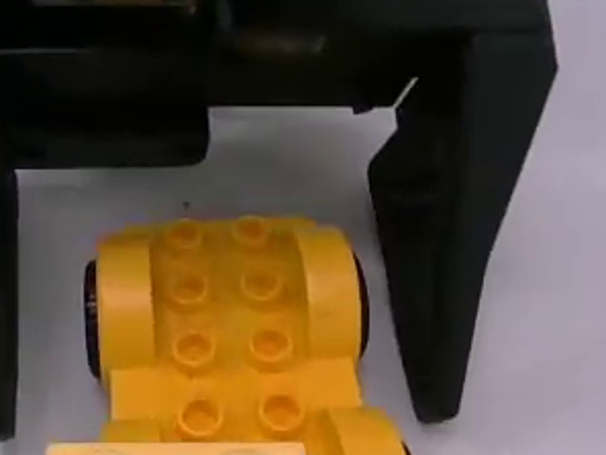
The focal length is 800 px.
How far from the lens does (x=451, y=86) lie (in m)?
0.174

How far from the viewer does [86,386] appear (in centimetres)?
18.0

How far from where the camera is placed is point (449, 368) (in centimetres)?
17.3

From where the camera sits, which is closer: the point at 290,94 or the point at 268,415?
the point at 268,415

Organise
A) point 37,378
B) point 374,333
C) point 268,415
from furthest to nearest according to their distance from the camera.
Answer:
point 374,333, point 37,378, point 268,415

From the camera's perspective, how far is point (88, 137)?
198 millimetres

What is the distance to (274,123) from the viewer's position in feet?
0.823

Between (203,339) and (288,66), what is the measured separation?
0.209 feet

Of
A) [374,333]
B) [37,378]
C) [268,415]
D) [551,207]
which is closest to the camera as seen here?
[268,415]

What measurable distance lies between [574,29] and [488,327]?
141mm

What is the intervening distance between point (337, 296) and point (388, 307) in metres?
0.041

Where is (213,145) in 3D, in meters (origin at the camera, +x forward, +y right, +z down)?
(0.242, -0.027, -0.024)

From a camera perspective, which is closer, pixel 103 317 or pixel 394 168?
pixel 103 317

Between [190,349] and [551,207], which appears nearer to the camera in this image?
[190,349]

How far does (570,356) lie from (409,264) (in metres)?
0.047

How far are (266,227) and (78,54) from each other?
0.185 ft

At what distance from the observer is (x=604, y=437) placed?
0.621 feet

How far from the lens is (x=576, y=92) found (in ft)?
0.908

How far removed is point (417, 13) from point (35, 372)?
115 mm

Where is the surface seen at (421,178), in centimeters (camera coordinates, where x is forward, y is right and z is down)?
(19.2, 2.7, -1.1)

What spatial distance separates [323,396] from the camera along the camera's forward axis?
0.163 meters

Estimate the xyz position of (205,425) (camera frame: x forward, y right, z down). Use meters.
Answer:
(0.154, -0.019, 0.039)

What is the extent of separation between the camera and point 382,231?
0.684 feet
